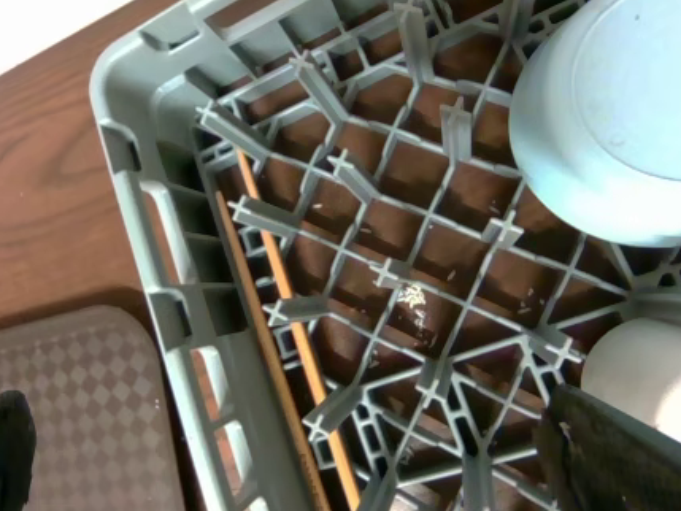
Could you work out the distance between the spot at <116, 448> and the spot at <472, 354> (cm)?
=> 25.1 centimetres
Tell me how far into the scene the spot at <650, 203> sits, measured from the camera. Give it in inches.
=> 8.1 inches
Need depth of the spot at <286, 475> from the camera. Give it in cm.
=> 28.5 centimetres
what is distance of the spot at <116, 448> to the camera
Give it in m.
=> 0.350 metres
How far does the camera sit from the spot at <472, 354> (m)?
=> 0.287 metres
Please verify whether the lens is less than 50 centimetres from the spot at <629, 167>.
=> yes
